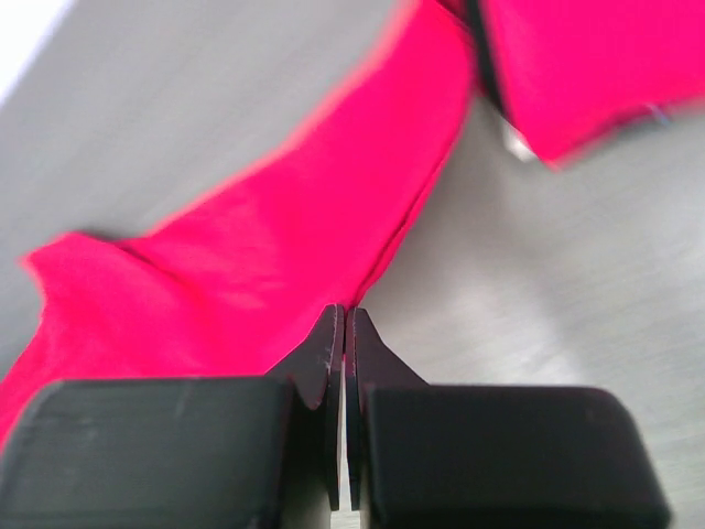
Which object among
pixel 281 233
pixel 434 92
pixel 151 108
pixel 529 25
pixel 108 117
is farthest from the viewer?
pixel 108 117

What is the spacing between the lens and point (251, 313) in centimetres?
39.4

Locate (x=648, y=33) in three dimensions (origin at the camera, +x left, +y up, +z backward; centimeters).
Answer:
(-12.0, 9.4, -17.4)

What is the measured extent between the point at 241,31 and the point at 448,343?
1.071ft

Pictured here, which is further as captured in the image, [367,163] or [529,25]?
[367,163]

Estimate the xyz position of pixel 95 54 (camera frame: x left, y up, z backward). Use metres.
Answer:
(0.296, 0.239, -0.487)

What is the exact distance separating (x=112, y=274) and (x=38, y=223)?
20.4cm

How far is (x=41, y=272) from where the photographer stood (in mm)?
527

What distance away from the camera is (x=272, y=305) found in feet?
1.25

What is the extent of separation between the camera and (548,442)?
0.105 feet

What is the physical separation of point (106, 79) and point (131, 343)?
29.8cm

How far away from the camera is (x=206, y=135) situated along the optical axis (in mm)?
419

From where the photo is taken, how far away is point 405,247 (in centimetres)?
33.2

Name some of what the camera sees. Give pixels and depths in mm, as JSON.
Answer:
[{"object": "fabric", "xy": [277, 254], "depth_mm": 373}]

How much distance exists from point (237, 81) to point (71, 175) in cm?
28.6

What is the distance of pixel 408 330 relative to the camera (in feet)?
1.10

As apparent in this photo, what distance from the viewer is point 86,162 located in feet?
1.68

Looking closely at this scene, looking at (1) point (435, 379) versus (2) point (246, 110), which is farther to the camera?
(2) point (246, 110)
